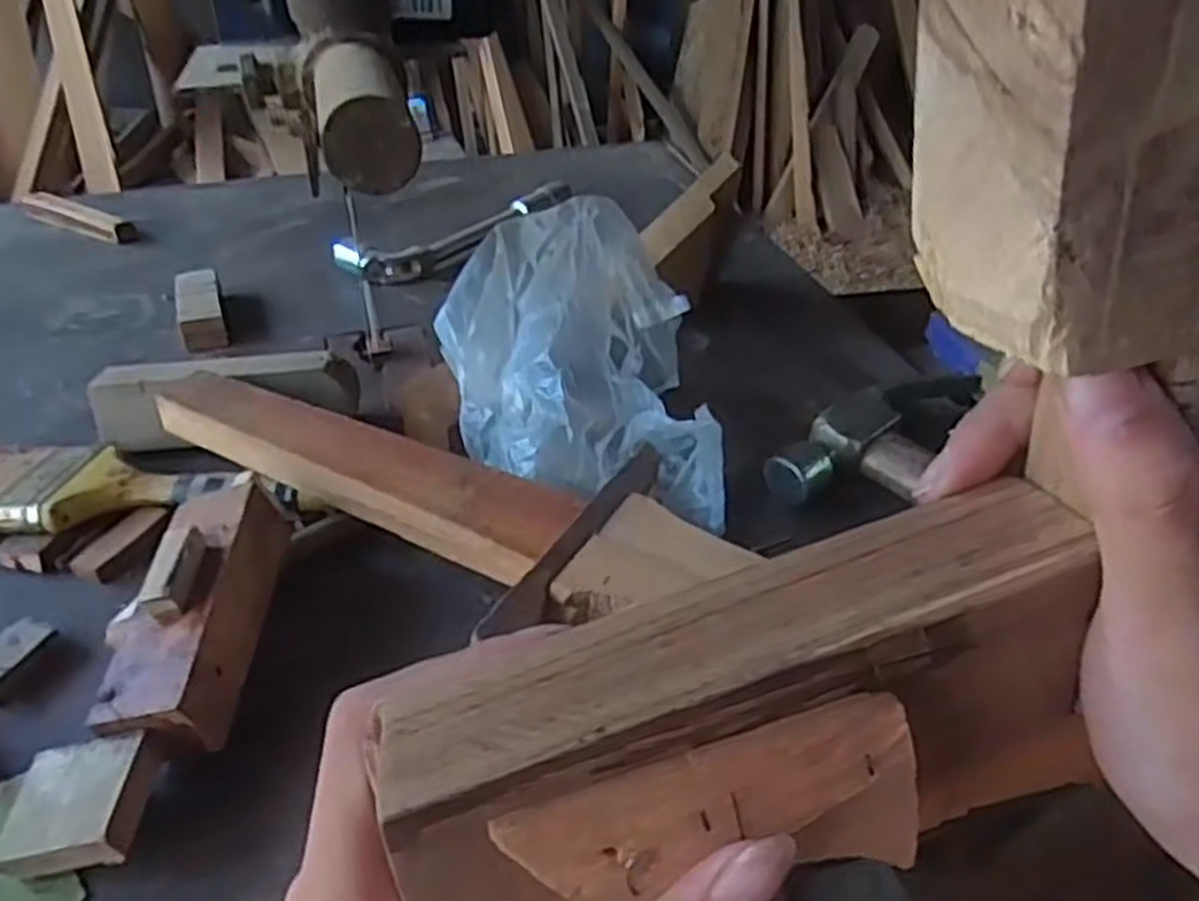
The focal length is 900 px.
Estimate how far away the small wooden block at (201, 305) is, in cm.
57.4
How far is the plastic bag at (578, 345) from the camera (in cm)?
43.4
